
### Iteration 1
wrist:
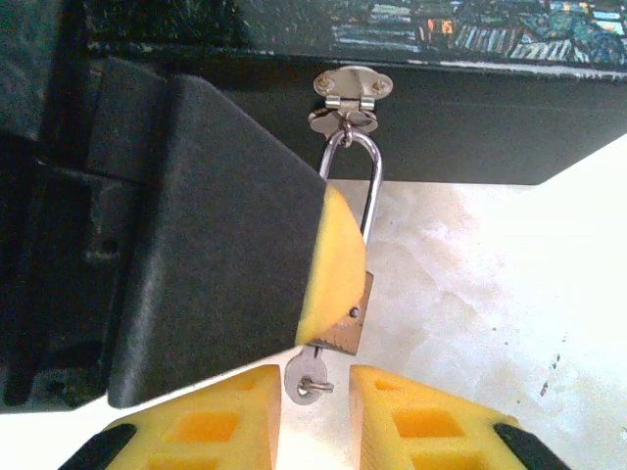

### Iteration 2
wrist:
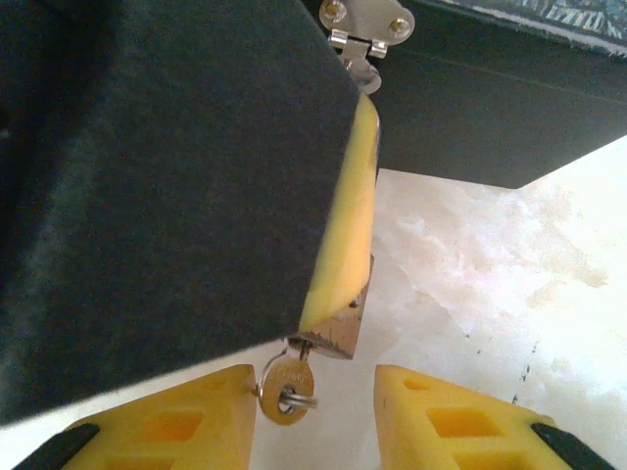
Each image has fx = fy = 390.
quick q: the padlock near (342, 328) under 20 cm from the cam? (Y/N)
Y

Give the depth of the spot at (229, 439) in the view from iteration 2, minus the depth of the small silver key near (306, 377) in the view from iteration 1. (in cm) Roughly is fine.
-4 cm

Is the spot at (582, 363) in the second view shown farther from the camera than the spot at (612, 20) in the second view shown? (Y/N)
Y

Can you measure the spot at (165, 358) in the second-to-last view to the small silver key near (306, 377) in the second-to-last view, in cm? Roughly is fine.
5 cm

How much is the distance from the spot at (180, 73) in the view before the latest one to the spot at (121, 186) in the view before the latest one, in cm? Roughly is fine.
6 cm

